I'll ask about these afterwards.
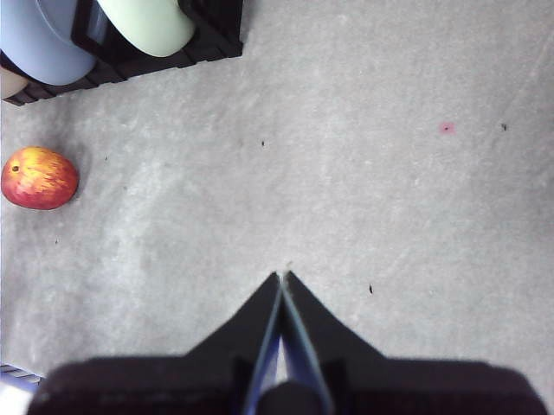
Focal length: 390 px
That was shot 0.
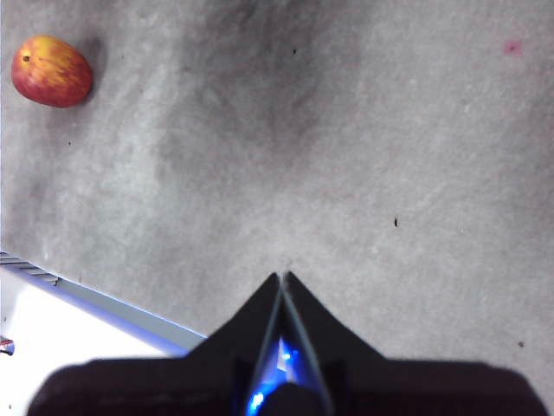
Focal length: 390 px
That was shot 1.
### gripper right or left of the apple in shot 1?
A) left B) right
B

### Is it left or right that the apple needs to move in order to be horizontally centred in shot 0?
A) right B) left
A

